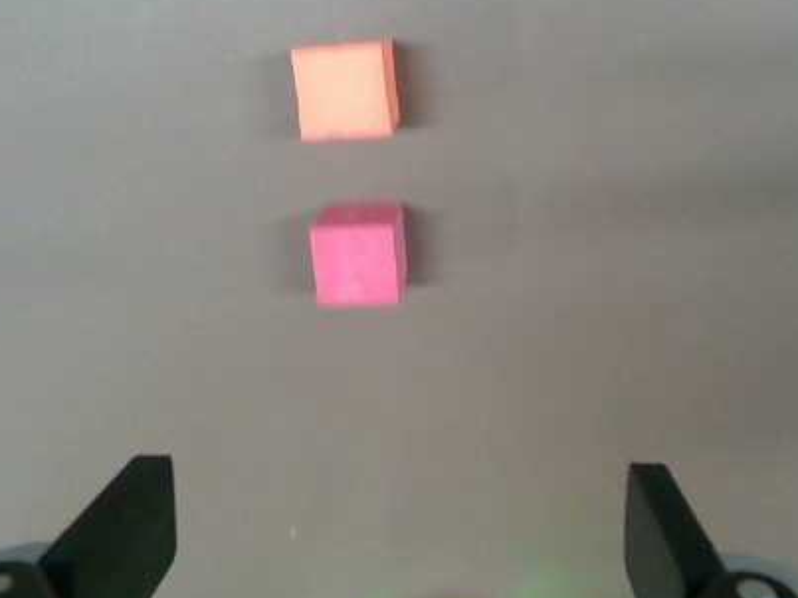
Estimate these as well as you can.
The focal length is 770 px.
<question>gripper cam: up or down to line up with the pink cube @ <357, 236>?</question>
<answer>up</answer>
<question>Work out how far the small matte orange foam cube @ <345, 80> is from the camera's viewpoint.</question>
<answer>roughly 50.8 cm</answer>
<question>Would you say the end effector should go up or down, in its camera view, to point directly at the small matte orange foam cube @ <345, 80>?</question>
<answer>up</answer>
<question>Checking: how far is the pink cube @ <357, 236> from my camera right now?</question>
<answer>roughly 54.3 cm</answer>
